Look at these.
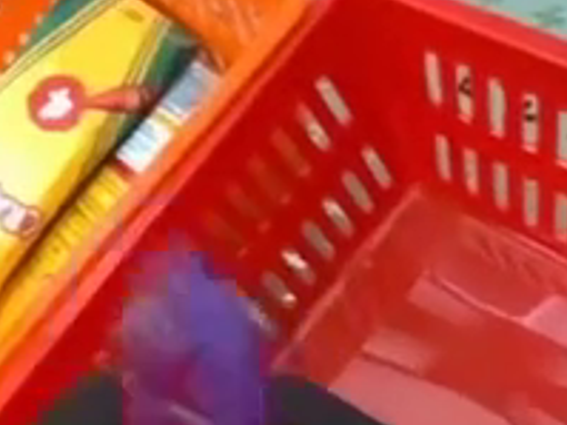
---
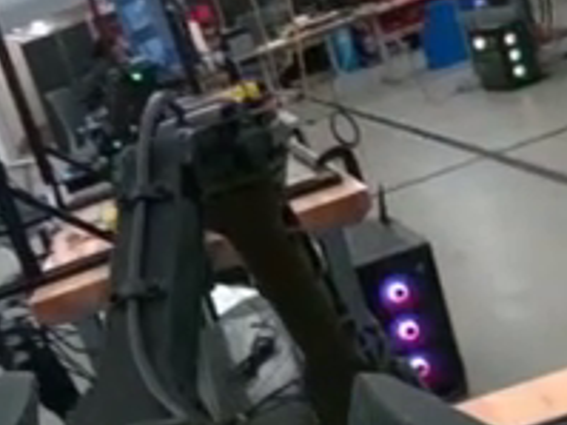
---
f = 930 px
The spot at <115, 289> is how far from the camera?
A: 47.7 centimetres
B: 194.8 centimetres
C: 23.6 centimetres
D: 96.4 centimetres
A
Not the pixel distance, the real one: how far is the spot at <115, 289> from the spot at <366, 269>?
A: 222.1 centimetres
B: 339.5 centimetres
A
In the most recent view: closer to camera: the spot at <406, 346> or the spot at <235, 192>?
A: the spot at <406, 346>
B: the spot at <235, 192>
B
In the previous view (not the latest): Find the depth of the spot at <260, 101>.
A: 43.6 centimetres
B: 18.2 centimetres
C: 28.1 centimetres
B
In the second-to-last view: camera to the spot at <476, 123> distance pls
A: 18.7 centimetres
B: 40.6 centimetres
A
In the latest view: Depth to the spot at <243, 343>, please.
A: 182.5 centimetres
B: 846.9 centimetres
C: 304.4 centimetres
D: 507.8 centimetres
C
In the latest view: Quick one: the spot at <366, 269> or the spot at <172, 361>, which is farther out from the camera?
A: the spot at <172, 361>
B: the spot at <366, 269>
B
